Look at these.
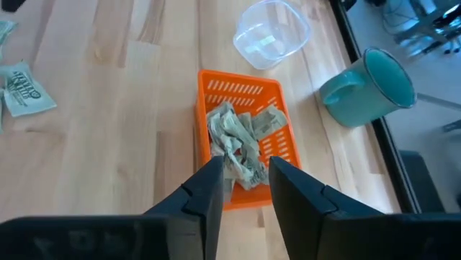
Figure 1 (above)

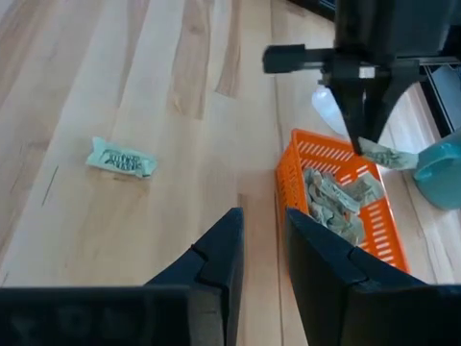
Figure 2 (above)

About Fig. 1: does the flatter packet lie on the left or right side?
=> left
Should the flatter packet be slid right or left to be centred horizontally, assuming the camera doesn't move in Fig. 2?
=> right
